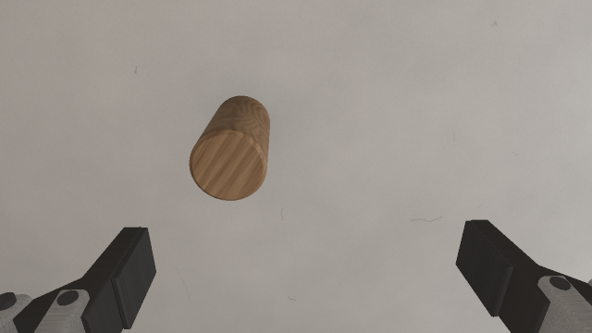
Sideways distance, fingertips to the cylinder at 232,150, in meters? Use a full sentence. With respect to the gripper tips, the lateral displacement of the cylinder at 232,150 is 0.022 m to the left.
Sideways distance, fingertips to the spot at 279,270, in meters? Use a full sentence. With respect to the gripper tips, the lateral displacement of the spot at 279,270 is 0.011 m to the left.
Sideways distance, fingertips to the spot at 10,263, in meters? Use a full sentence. With respect to the gripper tips, the lateral displacement of the spot at 10,263 is 0.133 m to the left.
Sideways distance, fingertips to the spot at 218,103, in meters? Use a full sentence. With respect to the gripper tips, the lateral displacement of the spot at 218,103 is 0.033 m to the left.
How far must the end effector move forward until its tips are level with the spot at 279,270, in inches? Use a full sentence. The spot at 279,270 lies ahead of the gripper tips, along the gripper axis, by 1.3 in.
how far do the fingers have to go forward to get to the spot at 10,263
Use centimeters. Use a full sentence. The approach-axis offset between the TCP and the spot at 10,263 is 3.2 cm.
